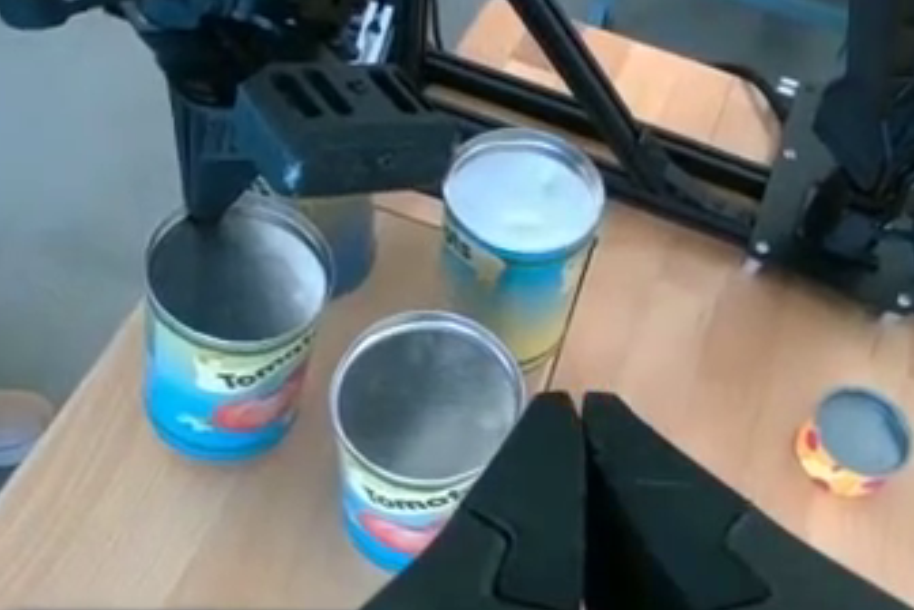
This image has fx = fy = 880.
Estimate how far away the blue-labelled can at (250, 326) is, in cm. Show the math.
Real size ≈ 5.8 cm
Edges: (149, 324), (315, 328)
Size in pixels = √((315 − 149)² + (328 − 324)²) = 166 px
Distance = focal length × real size ÷ size in pixels = 880 × 5.8 ÷ 166 = 30.7 cm
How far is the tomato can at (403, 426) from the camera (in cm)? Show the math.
Real size ≈ 8.6 cm
Edges: (343, 510), (477, 325)
Size in pixels = √((477 − 343)² + (510 − 325)²) = 228 px
Distance = focal length × real size ÷ size in pixels = 880 × 8.6 ÷ 228 = 33.2 cm
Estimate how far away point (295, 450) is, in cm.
38.9
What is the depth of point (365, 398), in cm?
30.4
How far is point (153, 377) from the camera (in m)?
0.331
